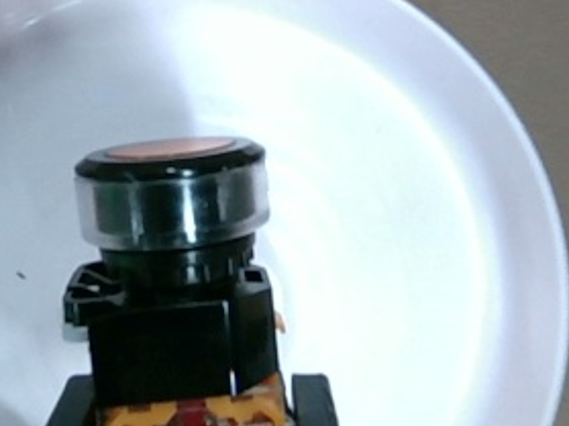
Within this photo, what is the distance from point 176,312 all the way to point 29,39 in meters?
0.077

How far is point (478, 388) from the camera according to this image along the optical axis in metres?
0.213

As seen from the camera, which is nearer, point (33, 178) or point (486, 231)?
point (33, 178)

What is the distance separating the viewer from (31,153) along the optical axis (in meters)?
0.183

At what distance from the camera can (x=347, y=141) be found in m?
0.196

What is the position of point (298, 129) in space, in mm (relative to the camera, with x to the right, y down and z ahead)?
(3, -21, 193)

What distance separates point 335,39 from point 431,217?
5.2 cm

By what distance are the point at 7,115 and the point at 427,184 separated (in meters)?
0.104

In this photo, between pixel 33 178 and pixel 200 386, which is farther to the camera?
pixel 33 178

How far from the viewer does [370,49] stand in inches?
7.37

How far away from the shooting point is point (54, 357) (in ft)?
0.639

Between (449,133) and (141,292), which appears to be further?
(449,133)

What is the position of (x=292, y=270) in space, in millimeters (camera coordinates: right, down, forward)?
(2, 14, 201)

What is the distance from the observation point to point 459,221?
0.670 ft

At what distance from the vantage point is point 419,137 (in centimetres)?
19.7

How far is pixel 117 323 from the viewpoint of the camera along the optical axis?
0.454 ft

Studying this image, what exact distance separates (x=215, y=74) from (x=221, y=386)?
0.077 m

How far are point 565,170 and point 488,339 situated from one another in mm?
49

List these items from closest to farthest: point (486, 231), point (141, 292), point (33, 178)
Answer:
1. point (141, 292)
2. point (33, 178)
3. point (486, 231)

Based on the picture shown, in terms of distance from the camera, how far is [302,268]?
20.1cm

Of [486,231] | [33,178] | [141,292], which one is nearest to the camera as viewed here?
[141,292]

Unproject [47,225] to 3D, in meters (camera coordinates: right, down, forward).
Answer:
(-0.057, 0.003, 0.188)

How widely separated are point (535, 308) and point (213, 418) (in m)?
0.099
